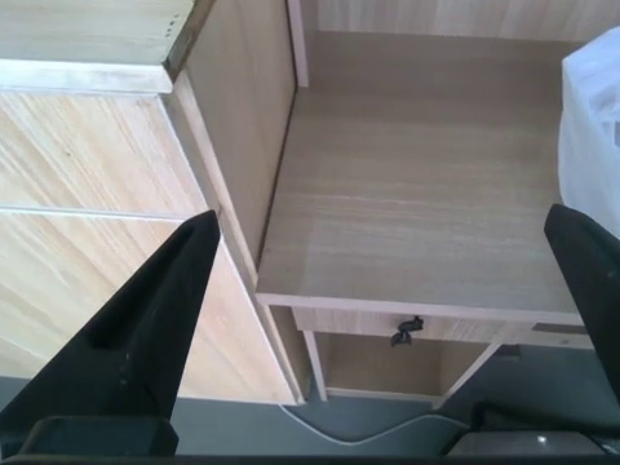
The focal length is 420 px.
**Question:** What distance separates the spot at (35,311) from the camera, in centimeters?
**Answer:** Maybe 58.4 cm.

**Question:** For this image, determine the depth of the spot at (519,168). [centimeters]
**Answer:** 49.3 cm from the camera.

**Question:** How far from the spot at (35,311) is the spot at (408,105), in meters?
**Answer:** Estimated: 0.566 m.

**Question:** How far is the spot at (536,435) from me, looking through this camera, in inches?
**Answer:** Roughly 36.3 in.

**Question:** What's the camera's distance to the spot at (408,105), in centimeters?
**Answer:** About 56.0 cm from the camera.

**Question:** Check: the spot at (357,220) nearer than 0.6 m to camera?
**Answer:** Yep.

